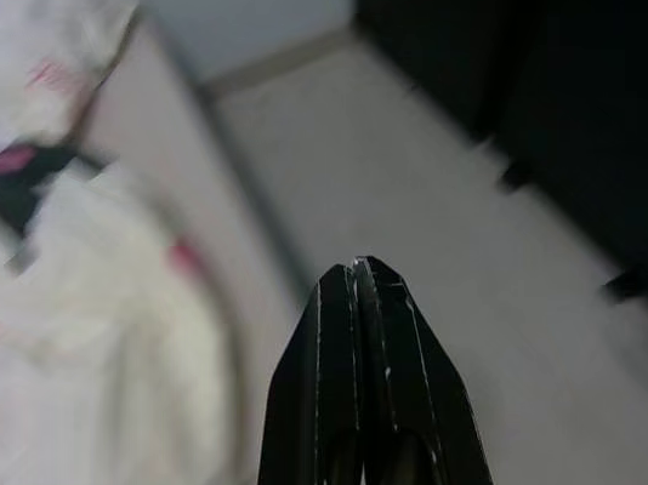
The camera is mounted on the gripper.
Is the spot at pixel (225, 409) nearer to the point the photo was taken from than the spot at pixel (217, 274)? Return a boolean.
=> True
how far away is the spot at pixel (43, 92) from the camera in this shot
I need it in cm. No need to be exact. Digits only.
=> 60
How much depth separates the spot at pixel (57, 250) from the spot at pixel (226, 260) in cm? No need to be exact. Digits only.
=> 7
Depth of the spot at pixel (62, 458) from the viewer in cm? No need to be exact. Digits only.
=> 35
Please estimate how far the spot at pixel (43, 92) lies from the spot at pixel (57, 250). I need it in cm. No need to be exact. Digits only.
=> 27
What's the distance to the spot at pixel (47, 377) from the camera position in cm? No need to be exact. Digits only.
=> 39
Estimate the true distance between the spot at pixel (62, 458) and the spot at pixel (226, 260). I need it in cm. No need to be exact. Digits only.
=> 22
